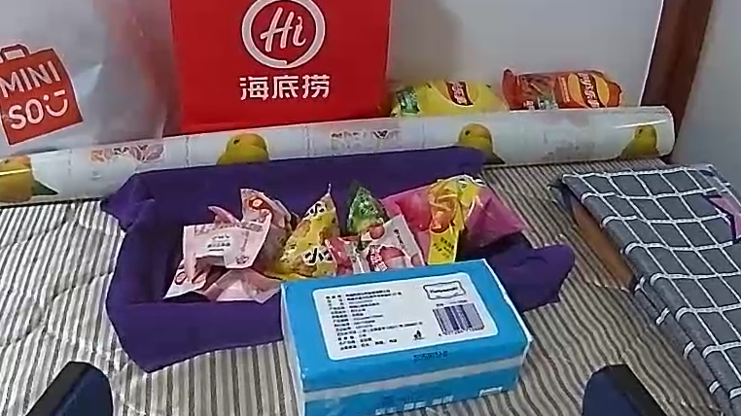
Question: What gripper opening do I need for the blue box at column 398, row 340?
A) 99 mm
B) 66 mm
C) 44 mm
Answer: A)

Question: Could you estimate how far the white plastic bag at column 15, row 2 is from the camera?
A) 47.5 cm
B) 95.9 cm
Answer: A)

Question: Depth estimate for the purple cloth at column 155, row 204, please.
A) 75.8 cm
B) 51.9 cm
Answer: B)

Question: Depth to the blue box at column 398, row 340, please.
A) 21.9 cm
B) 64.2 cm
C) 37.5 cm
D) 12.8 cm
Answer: C)

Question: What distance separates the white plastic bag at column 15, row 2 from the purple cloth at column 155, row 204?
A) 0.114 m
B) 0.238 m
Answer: B)

